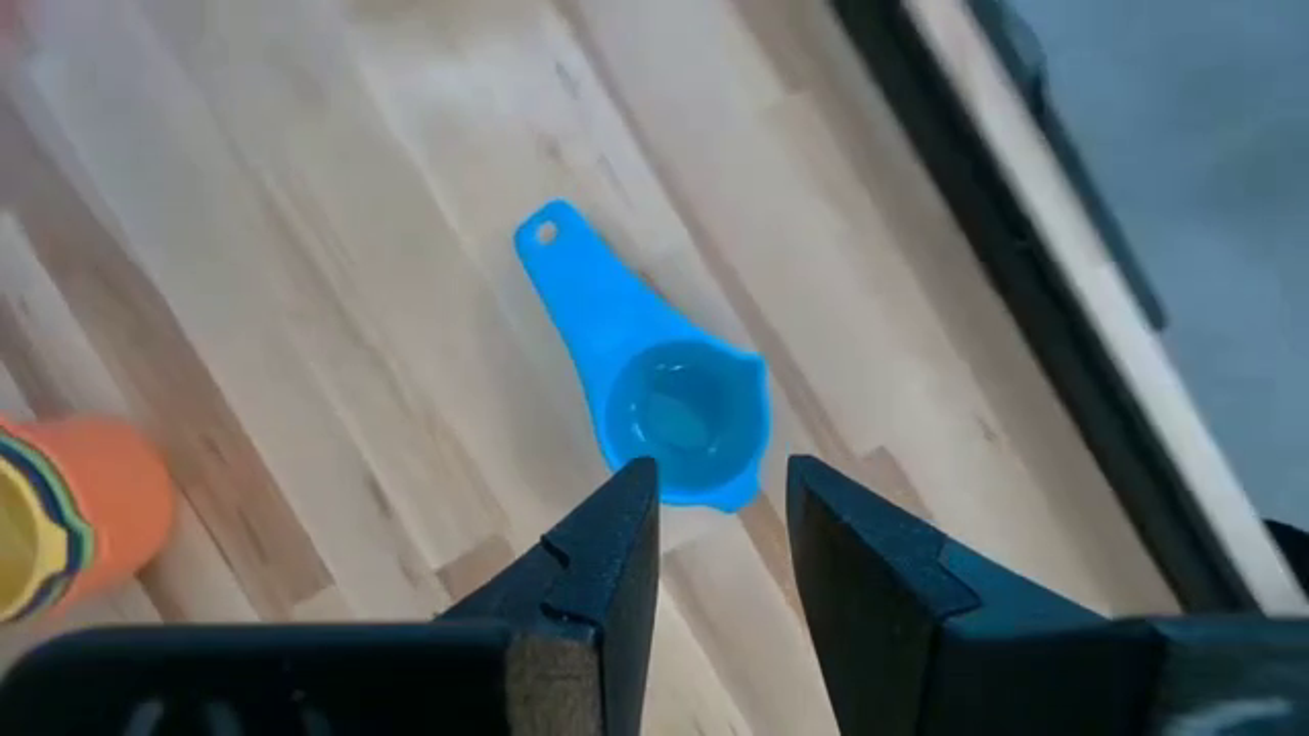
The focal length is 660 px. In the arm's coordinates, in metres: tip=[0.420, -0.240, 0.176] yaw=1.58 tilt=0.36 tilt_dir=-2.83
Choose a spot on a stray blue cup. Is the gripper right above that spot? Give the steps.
Stray blue cup: at (675, 387)
Spot straight below the gripper: (738, 411)
Offset right in the picture ≈ -0.025 m
Offset up in the picture ≈ 0.009 m
Picture right, in the arm's axes = (cos(yaw), sin(yaw)) = (cos(1.58), sin(1.58)) = (-0.009, 1.000)
Picture up, in the arm's axes = (-sin(yaw), cos(yaw)) = (-1.000, -0.009)
Move = offset right × picture right + offset up × picture up = -0.025 × (-0.009, 1.000) + 0.009 × (-1.000, -0.009) = (-0.009, -0.025) m
Target = tip + move = (0.420, -0.240) + (-0.009, -0.025) = (0.411, -0.265) m
Distance to move = √((-0.009)² + (-0.025)²) = 0.027 m
Lined up (within 0.02 m)? 0.027 ≥ 0.02, so no
